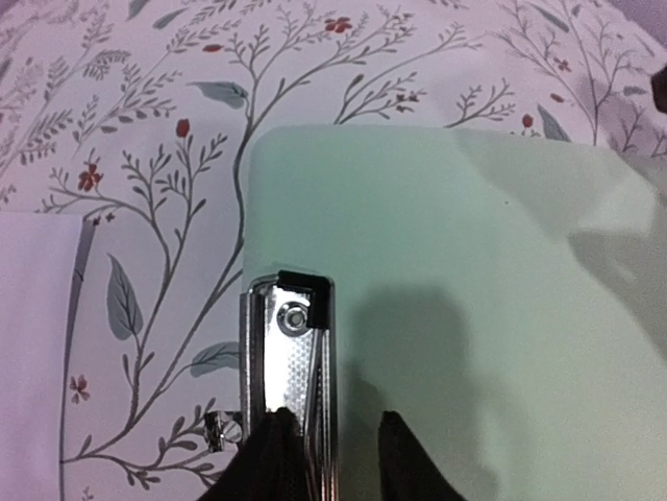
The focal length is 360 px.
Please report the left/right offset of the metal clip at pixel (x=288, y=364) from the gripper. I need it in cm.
Probably 1.2 cm to the left.
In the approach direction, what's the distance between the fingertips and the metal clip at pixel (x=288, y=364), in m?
0.009 m forward.
